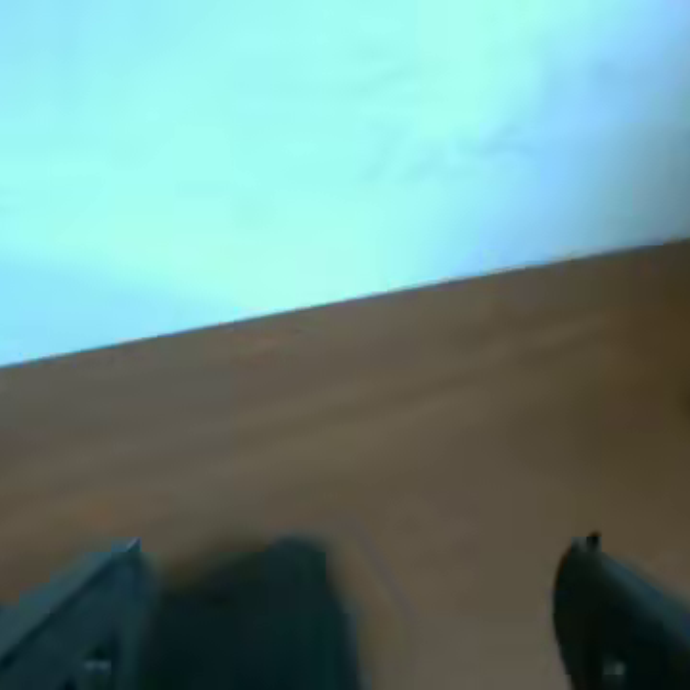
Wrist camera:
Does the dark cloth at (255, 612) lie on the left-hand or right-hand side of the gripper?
left
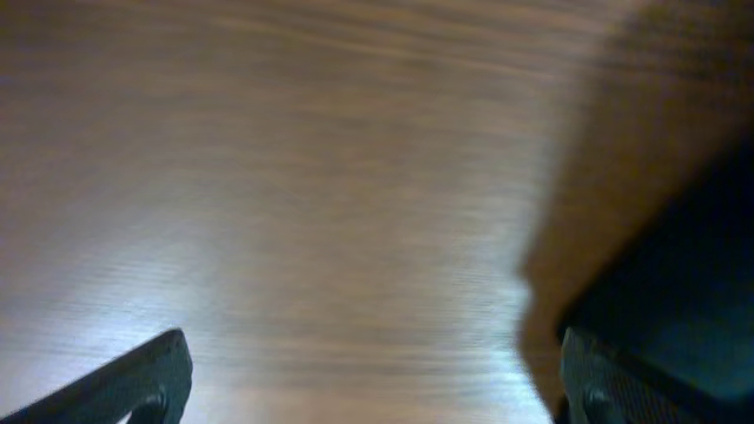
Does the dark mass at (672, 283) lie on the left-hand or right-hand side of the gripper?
right
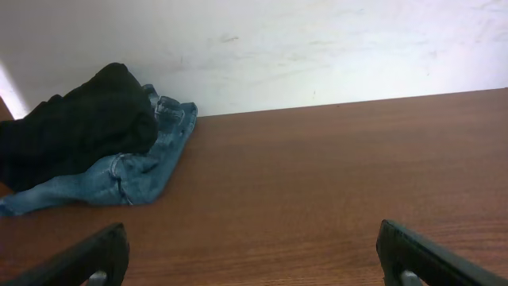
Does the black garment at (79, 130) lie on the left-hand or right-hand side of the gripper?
left
